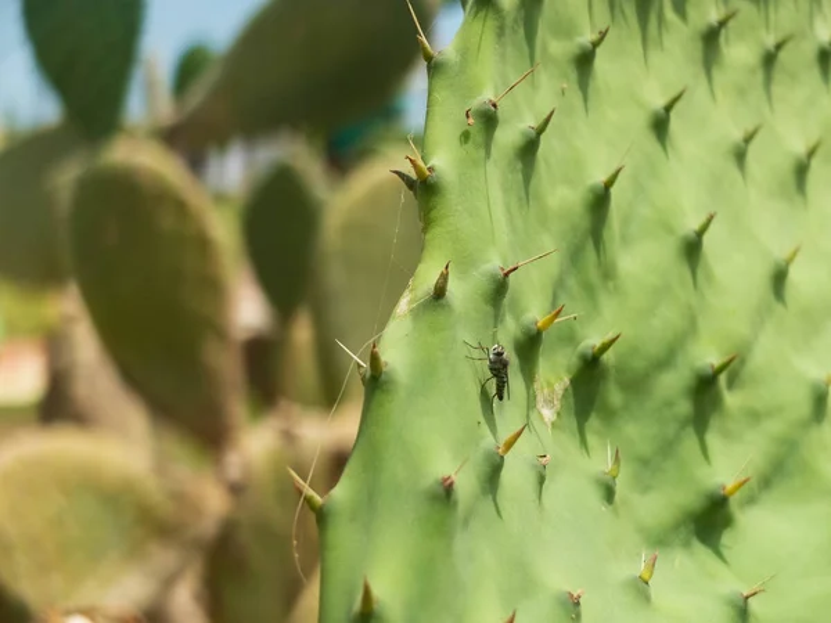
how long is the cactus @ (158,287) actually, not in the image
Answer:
0.29 meters
